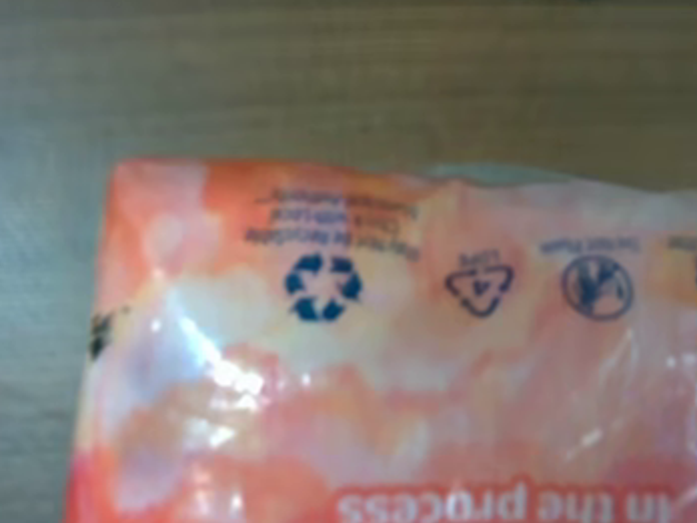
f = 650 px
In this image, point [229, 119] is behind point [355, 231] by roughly 7.9 inches.
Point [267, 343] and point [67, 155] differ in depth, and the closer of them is point [267, 343].
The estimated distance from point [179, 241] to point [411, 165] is 7.9 inches.
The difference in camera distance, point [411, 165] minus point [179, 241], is 7.6 inches.
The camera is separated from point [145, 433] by 2.6 inches.
